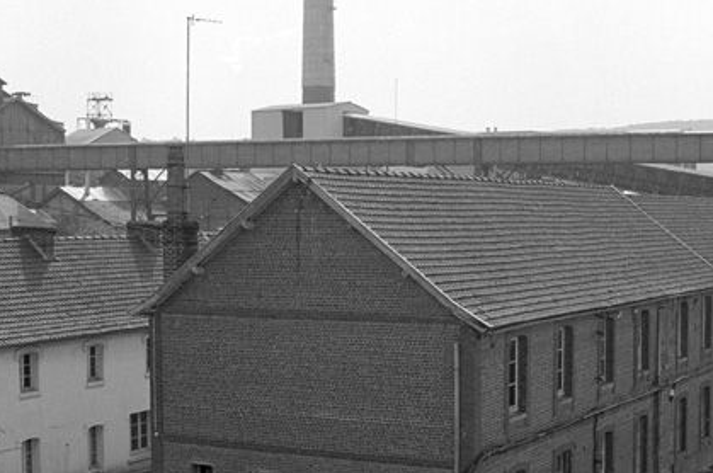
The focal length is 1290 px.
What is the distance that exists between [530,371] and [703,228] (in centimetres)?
2119

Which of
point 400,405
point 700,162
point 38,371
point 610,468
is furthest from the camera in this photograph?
point 700,162

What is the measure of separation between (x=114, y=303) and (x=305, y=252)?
48.9ft

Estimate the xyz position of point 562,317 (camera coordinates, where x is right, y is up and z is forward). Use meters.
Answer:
(4.39, -1.72, 27.34)

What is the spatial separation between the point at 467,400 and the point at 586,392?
579cm

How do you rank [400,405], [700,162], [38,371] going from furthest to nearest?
[700,162] > [38,371] > [400,405]

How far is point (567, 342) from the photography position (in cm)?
2828

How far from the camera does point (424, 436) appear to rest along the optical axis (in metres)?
24.7

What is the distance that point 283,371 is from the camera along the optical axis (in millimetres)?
26717

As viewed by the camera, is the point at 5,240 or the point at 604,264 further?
the point at 5,240

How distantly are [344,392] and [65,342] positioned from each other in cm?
1390

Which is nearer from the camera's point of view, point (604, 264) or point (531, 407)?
point (531, 407)

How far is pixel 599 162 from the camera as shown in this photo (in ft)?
250

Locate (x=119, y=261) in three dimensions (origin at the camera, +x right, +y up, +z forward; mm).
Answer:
(-7513, -801, 41691)

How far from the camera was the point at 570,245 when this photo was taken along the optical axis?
105 feet

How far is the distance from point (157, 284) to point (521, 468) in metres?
18.9

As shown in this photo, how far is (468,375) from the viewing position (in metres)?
24.3

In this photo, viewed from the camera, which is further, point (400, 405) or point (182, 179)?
point (182, 179)

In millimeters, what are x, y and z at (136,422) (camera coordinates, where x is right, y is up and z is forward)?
(-6737, -5731, 39936)

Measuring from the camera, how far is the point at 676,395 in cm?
3466

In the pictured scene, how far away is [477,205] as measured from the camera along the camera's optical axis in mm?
30646

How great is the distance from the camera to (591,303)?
29099 mm

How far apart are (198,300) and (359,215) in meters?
4.40
